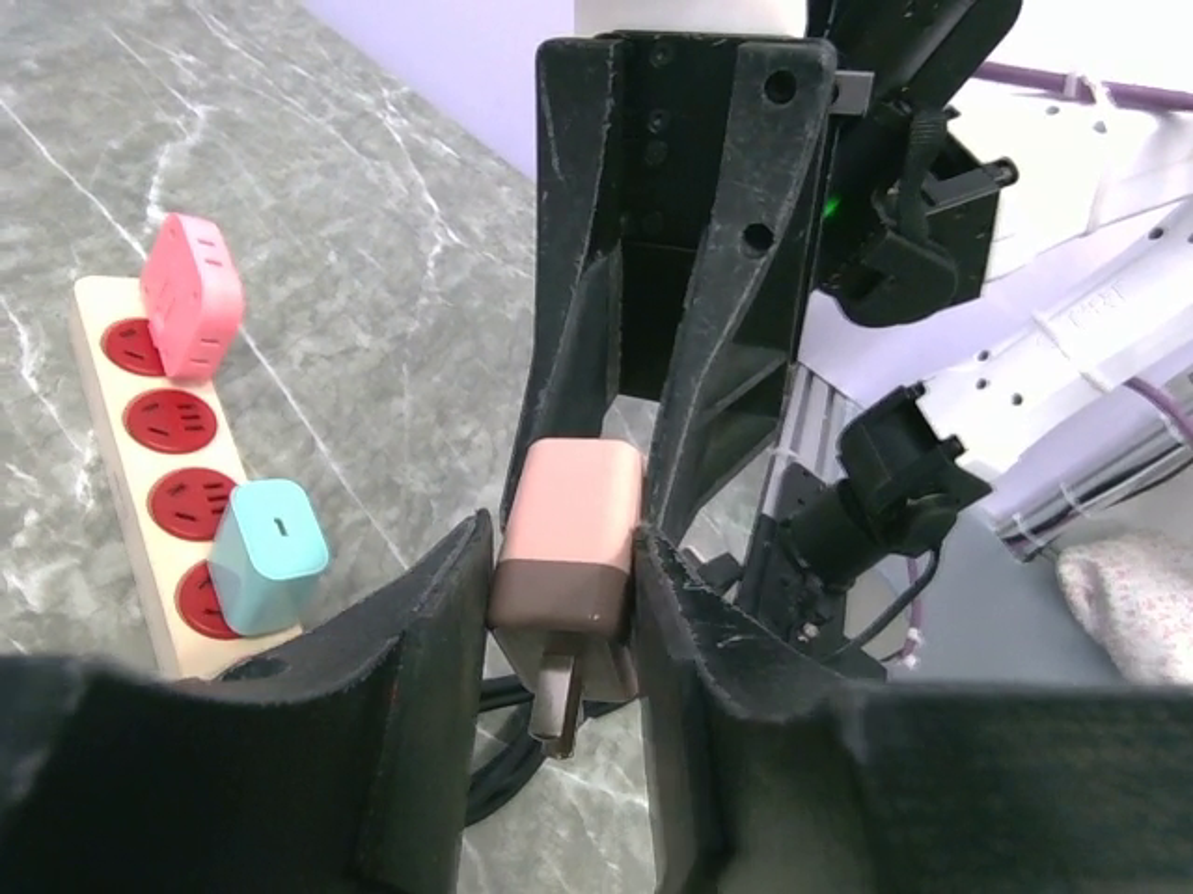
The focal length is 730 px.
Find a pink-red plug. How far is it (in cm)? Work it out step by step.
Position in the image: (192, 289)
Endpoints: (174, 212), (211, 379)
Apparent size = sqrt((211 - 174)**2 + (379 - 212)**2) = 171 px
Physical size ~ 7.4 cm
Depth = focal length * physical size / apparent size = 730 * 7.4 / 171 = 31.6 cm
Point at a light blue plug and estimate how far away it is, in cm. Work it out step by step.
Position in the image: (269, 555)
Endpoints: (245, 483), (289, 626)
Apparent size = sqrt((289 - 245)**2 + (626 - 483)**2) = 150 px
Physical size ~ 5.7 cm
Depth = focal length * physical size / apparent size = 730 * 5.7 / 150 = 27.7 cm
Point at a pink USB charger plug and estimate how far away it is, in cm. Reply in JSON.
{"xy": [573, 522], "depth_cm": 14.1}
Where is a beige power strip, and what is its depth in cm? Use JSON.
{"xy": [97, 325], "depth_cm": 33.1}
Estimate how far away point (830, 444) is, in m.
0.698
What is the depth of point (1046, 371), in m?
0.405
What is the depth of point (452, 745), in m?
0.107
